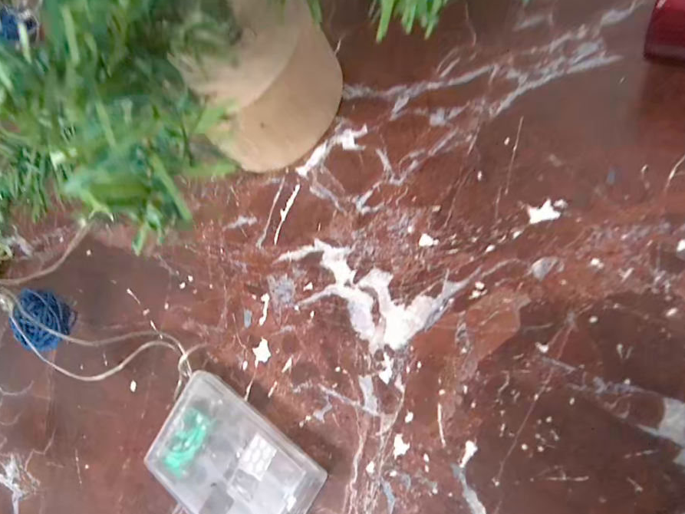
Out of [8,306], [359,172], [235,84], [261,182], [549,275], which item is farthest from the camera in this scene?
[8,306]

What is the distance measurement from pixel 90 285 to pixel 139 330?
0.182ft

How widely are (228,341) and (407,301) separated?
0.096 m

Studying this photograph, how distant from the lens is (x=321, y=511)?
217 millimetres

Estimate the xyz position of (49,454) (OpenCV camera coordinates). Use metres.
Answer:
(-0.172, 0.108, 0.286)

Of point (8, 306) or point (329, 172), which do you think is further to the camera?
point (8, 306)

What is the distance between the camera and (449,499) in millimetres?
201

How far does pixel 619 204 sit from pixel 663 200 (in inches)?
0.59

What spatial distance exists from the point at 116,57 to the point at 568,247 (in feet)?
0.585

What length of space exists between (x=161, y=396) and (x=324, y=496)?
4.24 inches

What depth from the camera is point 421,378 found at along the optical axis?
0.728 ft

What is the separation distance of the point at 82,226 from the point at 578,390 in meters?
0.308

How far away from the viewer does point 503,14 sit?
0.887 ft

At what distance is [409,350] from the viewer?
22.8cm

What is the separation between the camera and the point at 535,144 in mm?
240

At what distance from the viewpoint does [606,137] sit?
22.9 centimetres

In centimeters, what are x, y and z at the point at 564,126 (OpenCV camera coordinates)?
(9.7, -5.2, 23.8)

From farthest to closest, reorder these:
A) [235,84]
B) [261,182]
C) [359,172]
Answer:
[261,182] → [359,172] → [235,84]

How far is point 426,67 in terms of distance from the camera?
27.7 centimetres

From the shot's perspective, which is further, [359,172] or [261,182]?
[261,182]

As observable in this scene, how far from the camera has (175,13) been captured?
0.139 meters

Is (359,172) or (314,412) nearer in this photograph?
(314,412)

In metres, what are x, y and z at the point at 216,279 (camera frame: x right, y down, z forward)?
(-0.070, 0.013, 0.283)
